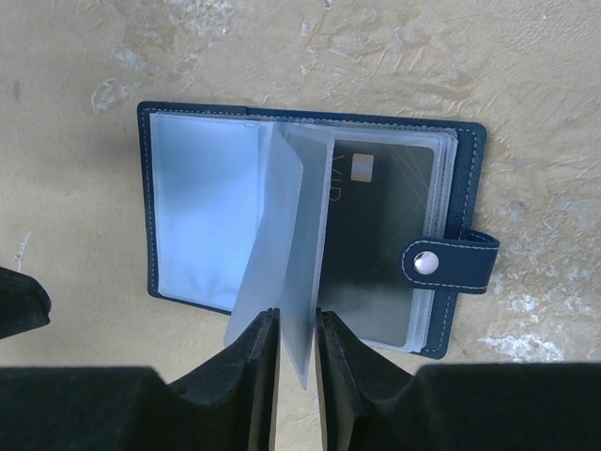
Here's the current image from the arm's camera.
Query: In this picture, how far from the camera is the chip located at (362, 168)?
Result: 173 millimetres
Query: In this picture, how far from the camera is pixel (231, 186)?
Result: 189 millimetres
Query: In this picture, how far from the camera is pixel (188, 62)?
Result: 194 millimetres
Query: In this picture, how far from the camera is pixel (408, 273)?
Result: 155 millimetres
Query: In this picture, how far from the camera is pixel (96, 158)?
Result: 222 millimetres
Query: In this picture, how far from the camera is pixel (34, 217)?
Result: 245 millimetres
